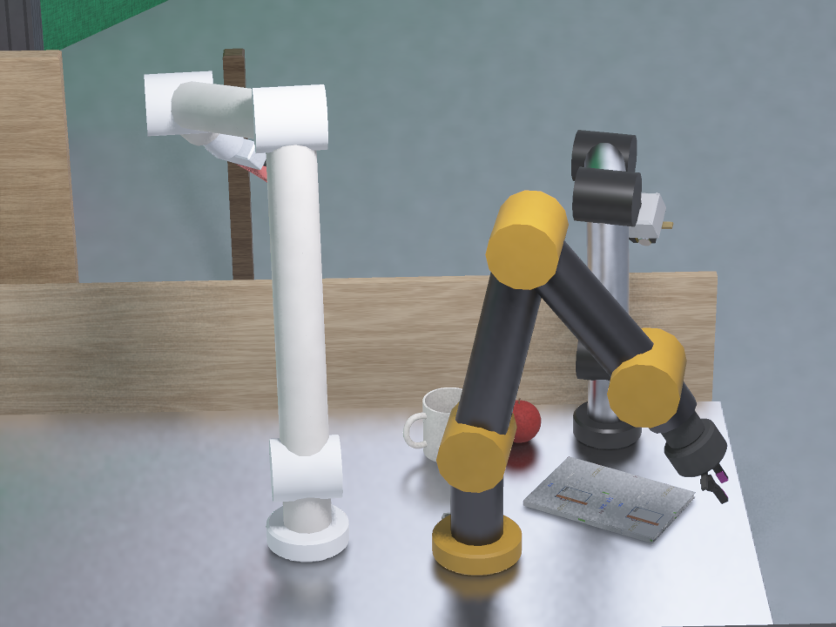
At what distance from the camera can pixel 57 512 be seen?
13.383ft

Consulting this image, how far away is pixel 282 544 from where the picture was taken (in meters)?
3.95

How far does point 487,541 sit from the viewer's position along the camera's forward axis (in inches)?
154.35

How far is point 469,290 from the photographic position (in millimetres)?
4447

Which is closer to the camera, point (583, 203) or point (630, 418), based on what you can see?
point (630, 418)

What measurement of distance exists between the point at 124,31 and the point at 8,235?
2.96 metres

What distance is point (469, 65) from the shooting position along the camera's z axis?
7485mm

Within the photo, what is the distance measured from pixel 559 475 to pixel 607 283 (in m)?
0.30

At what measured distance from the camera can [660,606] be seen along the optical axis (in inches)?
151.27

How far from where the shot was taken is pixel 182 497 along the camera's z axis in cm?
411.3

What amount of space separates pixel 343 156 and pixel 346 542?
3.08 m

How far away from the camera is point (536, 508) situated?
4071 millimetres

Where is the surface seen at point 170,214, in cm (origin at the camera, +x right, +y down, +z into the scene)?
(-60.2, -24.0, 667.2)

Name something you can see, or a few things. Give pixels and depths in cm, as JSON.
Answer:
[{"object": "book", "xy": [610, 499], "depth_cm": 407.8}]

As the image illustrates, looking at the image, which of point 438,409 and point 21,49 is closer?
point 438,409

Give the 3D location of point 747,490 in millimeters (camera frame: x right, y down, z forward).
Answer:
(661, 355, 5511)

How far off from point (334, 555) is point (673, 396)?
22.78 inches

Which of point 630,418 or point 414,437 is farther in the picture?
point 414,437
